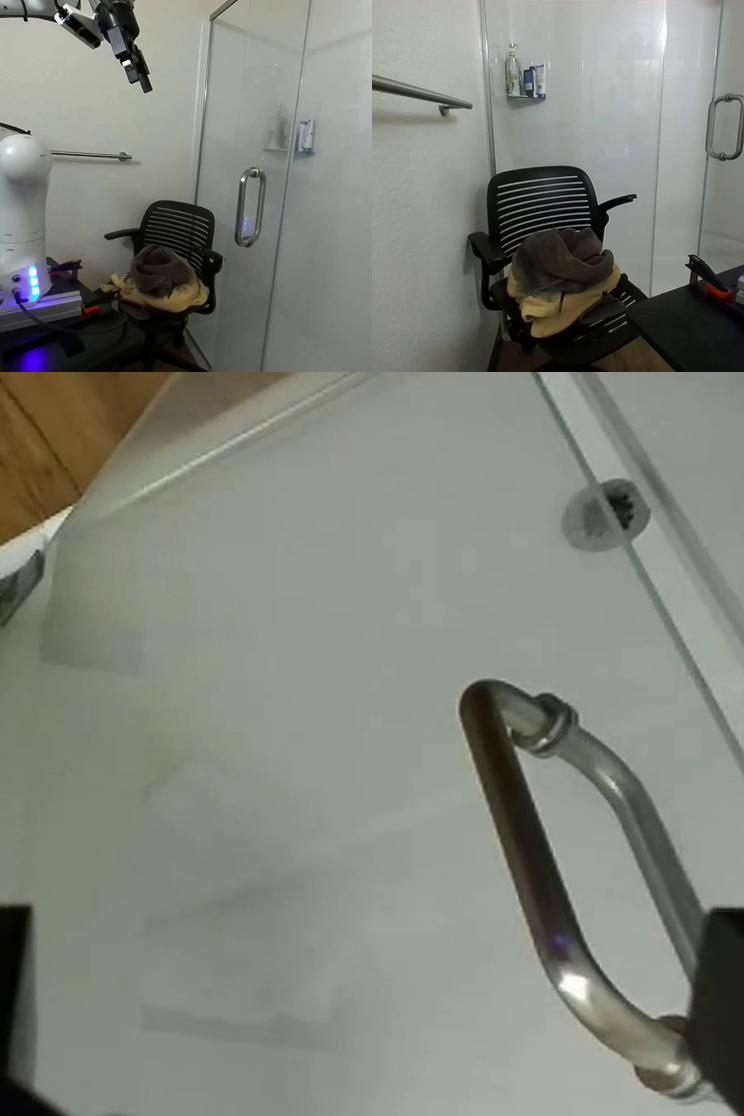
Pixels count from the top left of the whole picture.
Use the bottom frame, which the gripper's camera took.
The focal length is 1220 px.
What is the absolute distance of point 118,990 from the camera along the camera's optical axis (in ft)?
4.33

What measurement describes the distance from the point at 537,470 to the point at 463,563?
5.76 inches

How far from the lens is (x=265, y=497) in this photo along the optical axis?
64.78 inches

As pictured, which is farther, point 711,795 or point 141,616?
point 141,616

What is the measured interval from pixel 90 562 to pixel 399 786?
27.09 inches

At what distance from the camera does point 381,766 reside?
1.35 m

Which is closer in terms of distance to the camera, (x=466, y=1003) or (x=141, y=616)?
(x=466, y=1003)

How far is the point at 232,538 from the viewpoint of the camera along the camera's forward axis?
1636mm

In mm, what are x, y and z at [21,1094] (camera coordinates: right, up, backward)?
(-32, -32, -107)

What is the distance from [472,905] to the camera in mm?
1282

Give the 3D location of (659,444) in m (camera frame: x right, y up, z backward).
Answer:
(0.335, 0.358, -1.571)

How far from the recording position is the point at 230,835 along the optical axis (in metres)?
1.37

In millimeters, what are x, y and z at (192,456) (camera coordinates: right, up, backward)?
(-254, 408, -1723)

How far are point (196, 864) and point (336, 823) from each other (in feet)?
0.55

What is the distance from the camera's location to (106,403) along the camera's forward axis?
1657 millimetres

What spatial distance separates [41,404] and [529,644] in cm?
76.1

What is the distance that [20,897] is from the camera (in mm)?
1428

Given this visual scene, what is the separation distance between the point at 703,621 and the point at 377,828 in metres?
0.41

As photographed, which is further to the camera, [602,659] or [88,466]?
[88,466]

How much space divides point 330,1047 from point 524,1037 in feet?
0.63

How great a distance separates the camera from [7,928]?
5.63 inches
